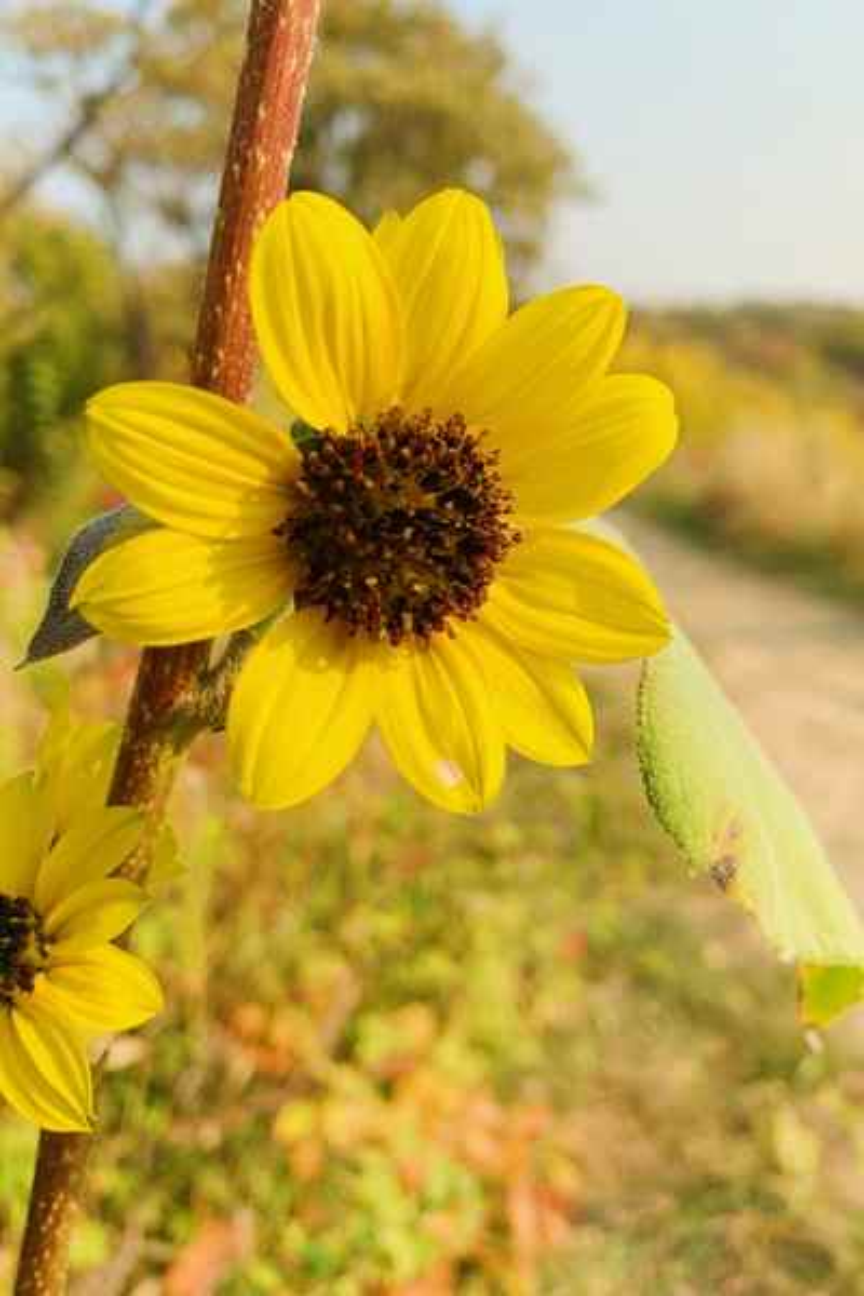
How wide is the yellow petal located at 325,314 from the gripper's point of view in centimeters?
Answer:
1.3
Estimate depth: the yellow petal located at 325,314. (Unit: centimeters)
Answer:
18.1
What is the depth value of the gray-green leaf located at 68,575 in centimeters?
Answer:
17.7
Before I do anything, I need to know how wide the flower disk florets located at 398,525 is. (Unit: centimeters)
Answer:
2.2
